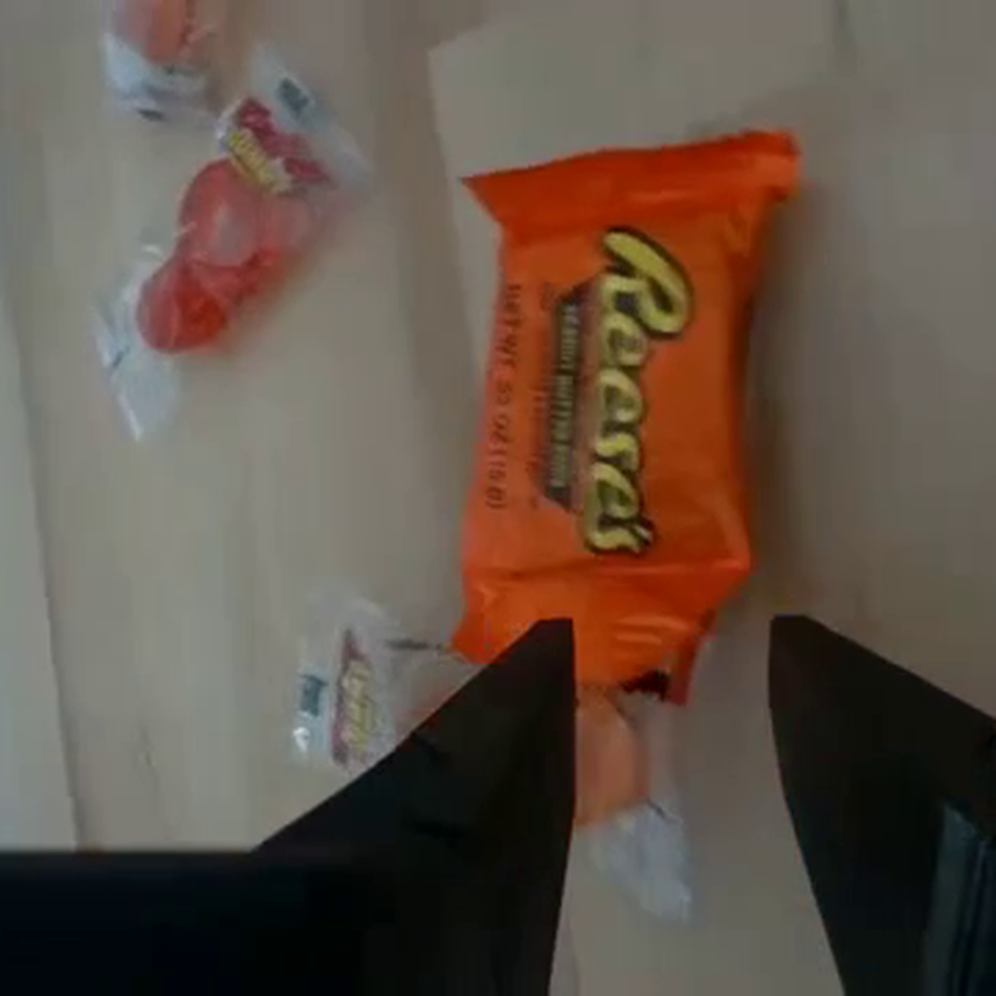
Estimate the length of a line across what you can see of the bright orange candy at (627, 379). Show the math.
True size ≈ 7.8 cm
Edges: (618, 685), (634, 154)
Apparent size = √((634 - 618)² + (685 - 154)²) = 531 px
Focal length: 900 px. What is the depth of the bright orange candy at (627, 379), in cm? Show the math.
Distance from the camera = focal length × true size / apparent size = 900 × 7.8 / 531 = 13.2 cm
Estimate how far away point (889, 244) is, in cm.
12.9
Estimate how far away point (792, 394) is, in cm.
13.5
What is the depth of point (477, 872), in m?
0.057
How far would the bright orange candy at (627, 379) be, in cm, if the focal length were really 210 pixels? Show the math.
Distance from the camera = focal length × true size / apparent size = 210 × 7.8 / 531 = 3.1 cm
